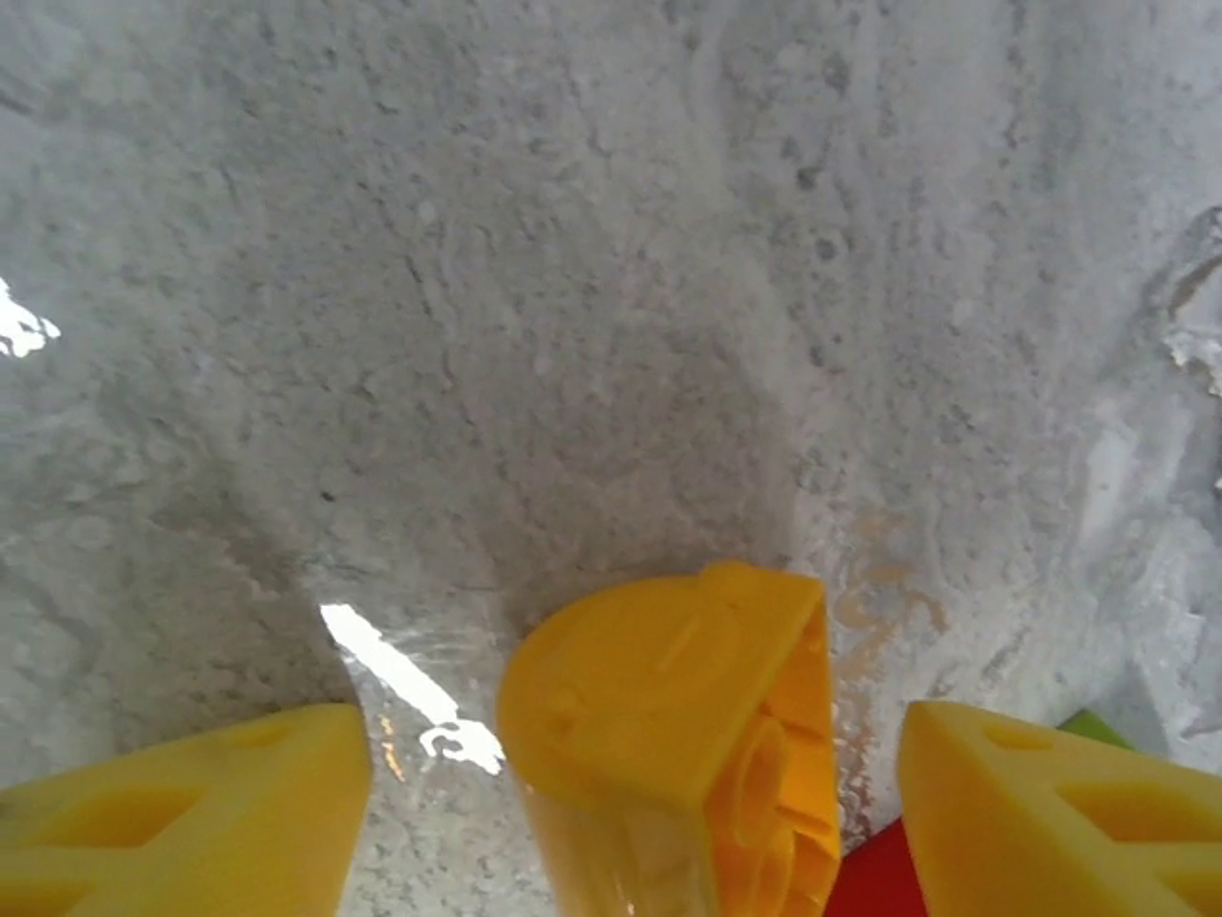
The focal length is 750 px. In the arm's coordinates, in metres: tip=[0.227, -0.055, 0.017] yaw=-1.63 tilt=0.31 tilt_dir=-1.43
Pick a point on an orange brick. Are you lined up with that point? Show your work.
Orange brick: at (669, 707)
Going straight down, the gripper lands at: (630, 741)
Offset right in the picture ≈ -0.001 m
Offset up in the picture ≈ 0.020 m
Picture right, in the arm's axes = (cos(yaw), sin(yaw)) = (cos(-1.63), sin(-1.63)) = (-0.059, -0.998)
Picture up, in the arm's axes = (-sin(yaw), cos(yaw)) = (0.998, -0.059)
Move = offset right × picture right + offset up × picture up = -0.001 × (-0.059, -0.998) + 0.020 × (0.998, -0.059) = (0.020, 0.000) m
New position = tip + move = (0.227, -0.055) + (0.020, 0.000) = (0.247, -0.055) m
Distance to move = √(0.020² + 0.000²) = 0.02000 m
Lined up (within 0.02 m)? 0.02000 ≥ 0.02, so no
